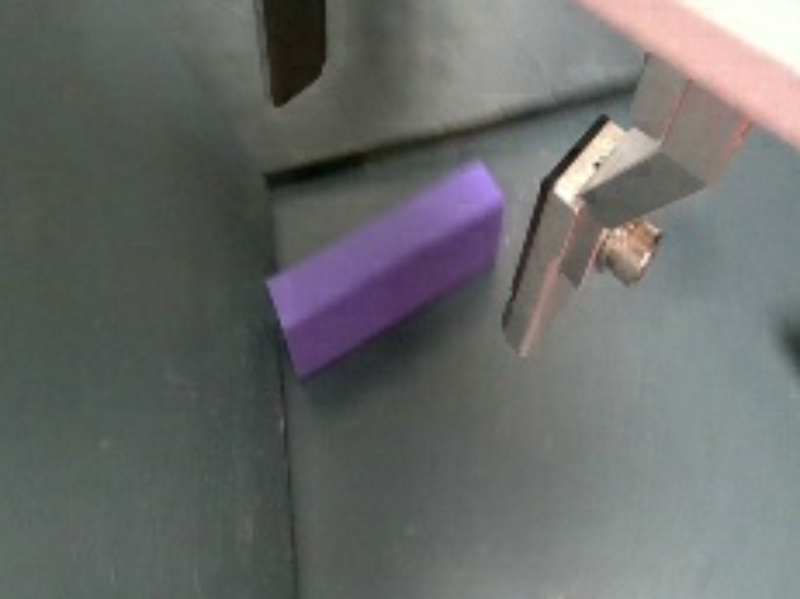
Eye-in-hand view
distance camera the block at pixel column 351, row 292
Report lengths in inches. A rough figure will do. Close to 8 inches.
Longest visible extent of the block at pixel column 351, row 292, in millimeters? Maybe 97 millimeters.
